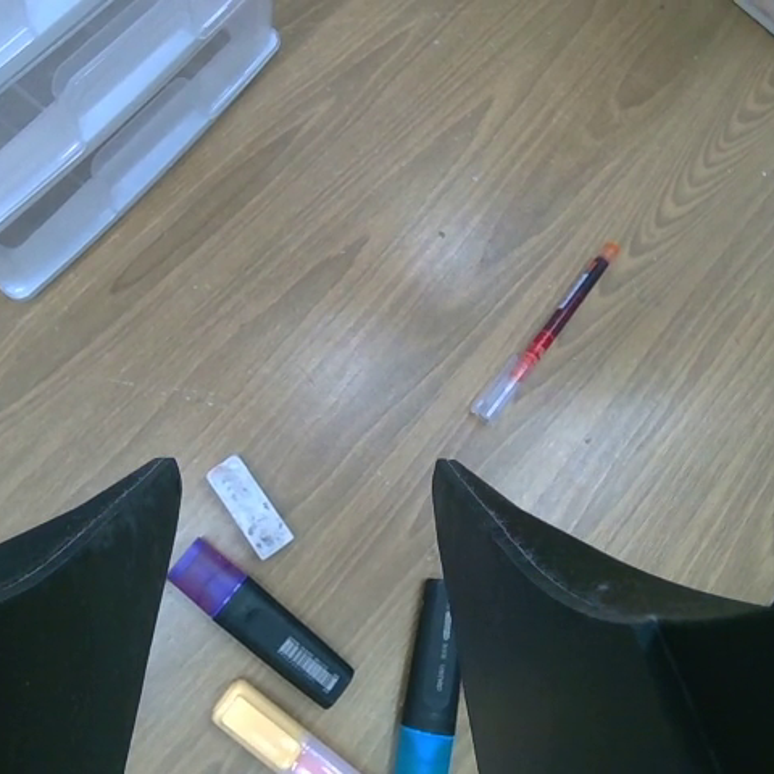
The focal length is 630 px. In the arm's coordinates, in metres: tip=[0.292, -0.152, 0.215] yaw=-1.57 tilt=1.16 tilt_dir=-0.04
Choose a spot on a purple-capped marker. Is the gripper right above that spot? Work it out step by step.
Purple-capped marker: pixel (265, 620)
Spot straight below the gripper: (291, 530)
Gap right in the image ≈ -0.012 m
Gap up in the image ≈ -0.044 m
Image right, in the arm's axes = (cos(yaw), sin(yaw)) = (cos(-1.57), sin(-1.57)) = (0.001, -1.000)
Image up, in the arm's axes = (-sin(yaw), cos(yaw)) = (1.000, 0.001)
Move = gap right × image right + gap up × image up = -0.012 × (0.001, -1.000) + (-0.044) × (1.000, 0.001) = (-0.044, 0.012) m
Target = tip + move = (0.292, -0.152) + (-0.044, 0.012) = (0.248, -0.140) m
Length of the move = √((-0.044)² + 0.012²) = 0.046 m
Lined up (within 0.02 m)? 0.046 ≥ 0.02, so no
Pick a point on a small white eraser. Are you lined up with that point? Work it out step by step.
Small white eraser: pixel (250, 505)
Spot straight below the gripper: (291, 530)
Gap right in the image ≈ -0.021 m
Gap up in the image ≈ 0.012 m
Image right, in the arm's axes = (cos(yaw), sin(yaw)) = (cos(-1.57), sin(-1.57)) = (0.001, -1.000)
Image up, in the arm's axes = (-sin(yaw), cos(yaw)) = (1.000, 0.001)
Move = gap right × image right + gap up × image up = -0.021 × (0.001, -1.000) + 0.012 × (1.000, 0.001) = (0.012, 0.021) m
Target = tip + move = (0.292, -0.152) + (0.012, 0.021) = (0.304, -0.131) m
Length of the move = √(0.012² + 0.021²) = 0.024 m
Lined up (within 0.02 m)? 0.024 ≥ 0.02, so no
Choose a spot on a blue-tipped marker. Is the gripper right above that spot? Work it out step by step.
Blue-tipped marker: pixel (424, 686)
Spot straight below the gripper: (291, 530)
Gap right in the image ≈ 0.068 m
Gap up in the image ≈ -0.076 m
Image right, in the arm's axes = (cos(yaw), sin(yaw)) = (cos(-1.57), sin(-1.57)) = (0.001, -1.000)
Image up, in the arm's axes = (-sin(yaw), cos(yaw)) = (1.000, 0.001)
Move = gap right × image right + gap up × image up = 0.068 × (0.001, -1.000) + (-0.076) × (1.000, 0.001) = (-0.076, -0.068) m
Target = tip + move = (0.292, -0.152) + (-0.076, -0.068) = (0.216, -0.220) m
Length of the move = √((-0.076)² + (-0.068)²) = 0.102 m
Lined up (within 0.02 m)? 0.102 ≥ 0.02, so no
